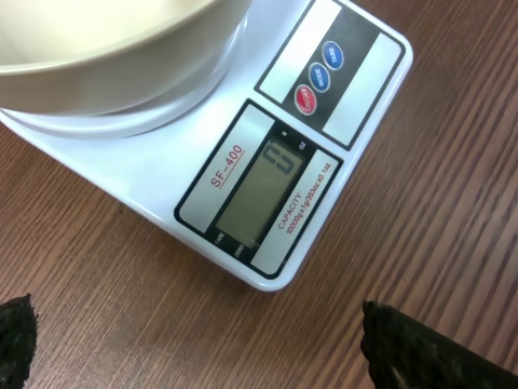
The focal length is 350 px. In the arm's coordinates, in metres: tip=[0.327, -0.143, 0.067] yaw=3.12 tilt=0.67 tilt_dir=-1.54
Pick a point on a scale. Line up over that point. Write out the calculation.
Scale: pixel (233, 174)
Where the gripper would land: (211, 297)
Gap right in the picture ≈ 0.011 m
Gap up in the picture ≈ 0.057 m
Picture right, in the arm's axes = (cos(yaw), sin(yaw)) = (cos(3.12), sin(3.12)) = (-1.000, 0.022)
Picture up, in the arm's axes = (-sin(yaw), cos(yaw)) = (-0.022, -1.000)
Move = gap right · picture right + gap up · picture up = 0.011 · (-1.000, 0.022) + 0.057 · (-0.022, -1.000) = (-0.012, -0.057) m
New position = tip + move = (0.327, -0.143) + (-0.012, -0.057) = (0.315, -0.200) m
Length of the move = √((-0.012)² + (-0.057)²) = 0.058 m
Already lined up (within 0.02 m)? 0.058 ≥ 0.02, so no
